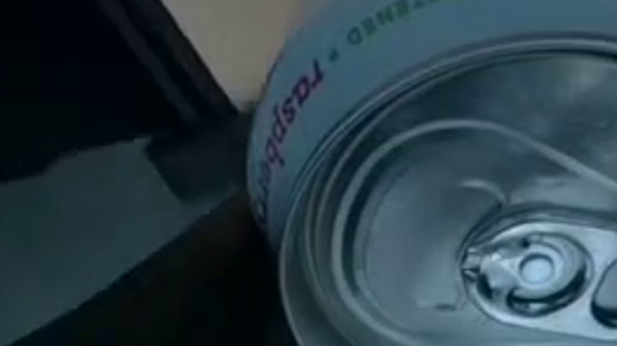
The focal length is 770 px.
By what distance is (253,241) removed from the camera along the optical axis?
0.285 ft

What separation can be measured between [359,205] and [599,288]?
0.089ft

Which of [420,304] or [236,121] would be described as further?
[236,121]

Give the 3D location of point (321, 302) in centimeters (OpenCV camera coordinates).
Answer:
(0.2, 1.4, 8.7)

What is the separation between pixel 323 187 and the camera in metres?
0.079

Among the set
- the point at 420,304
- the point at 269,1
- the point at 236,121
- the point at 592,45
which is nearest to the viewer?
the point at 592,45

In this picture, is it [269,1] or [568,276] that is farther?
[269,1]

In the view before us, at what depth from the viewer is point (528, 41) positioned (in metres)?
0.066

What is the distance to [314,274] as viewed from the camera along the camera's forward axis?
8.5cm

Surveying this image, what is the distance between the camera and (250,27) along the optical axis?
255 millimetres

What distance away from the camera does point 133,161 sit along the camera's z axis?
11.98 inches

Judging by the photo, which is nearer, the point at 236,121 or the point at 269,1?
the point at 269,1

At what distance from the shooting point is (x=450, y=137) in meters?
0.074

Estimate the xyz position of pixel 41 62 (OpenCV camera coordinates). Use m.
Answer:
(-0.095, -0.041, 0.291)

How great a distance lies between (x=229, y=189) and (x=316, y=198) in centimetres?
21.5

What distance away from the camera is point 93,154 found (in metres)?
0.309

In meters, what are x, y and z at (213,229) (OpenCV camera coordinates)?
(-0.010, 0.006, 0.090)

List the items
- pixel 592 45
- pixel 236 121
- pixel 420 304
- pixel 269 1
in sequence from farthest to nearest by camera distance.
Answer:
pixel 236 121 → pixel 269 1 → pixel 420 304 → pixel 592 45

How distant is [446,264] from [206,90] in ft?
0.664

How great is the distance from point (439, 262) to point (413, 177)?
11 millimetres

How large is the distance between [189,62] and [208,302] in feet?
0.671

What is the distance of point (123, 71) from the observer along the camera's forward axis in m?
0.281
